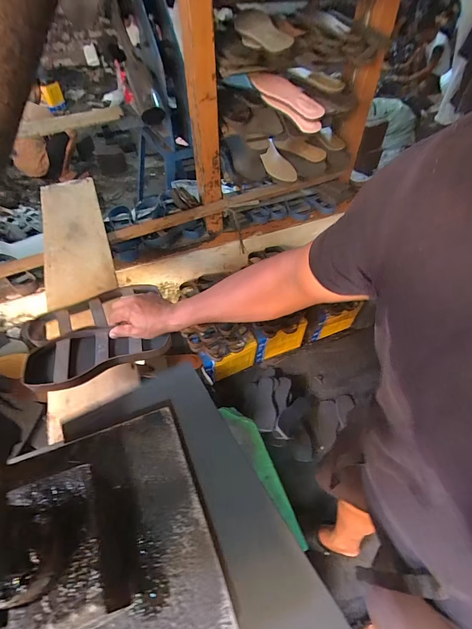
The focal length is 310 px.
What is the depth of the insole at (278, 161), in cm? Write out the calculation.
Edge pixels: (268, 142), (297, 179)
Actual span ≈ 15.8 cm
Apparent span = √((297 − 268)² + (179 − 142)²) = 47 px
Depth = focal length × actual span ÷ apparent span = 310 × 15.8 ÷ 47 = 104.2 cm
